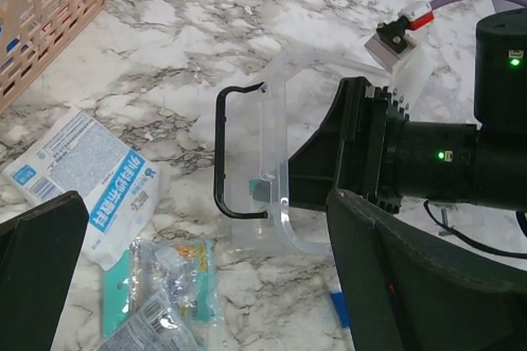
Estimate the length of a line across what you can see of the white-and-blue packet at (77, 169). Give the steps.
True span ≈ 10.9 cm
Edges: (42, 137), (141, 230)
Apparent span = √((141 - 42)² + (230 - 137)²) = 136 px
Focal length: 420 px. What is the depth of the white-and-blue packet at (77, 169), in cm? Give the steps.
Depth = focal length · true span / apparent span = 420 · 10.9 / 136 = 33.7 cm
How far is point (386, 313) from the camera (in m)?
0.098
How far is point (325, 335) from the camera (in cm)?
40.8
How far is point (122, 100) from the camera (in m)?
0.390
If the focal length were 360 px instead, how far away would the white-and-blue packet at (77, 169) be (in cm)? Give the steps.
Depth = focal length · true span / apparent span = 360 · 10.9 / 136 = 28.9 cm
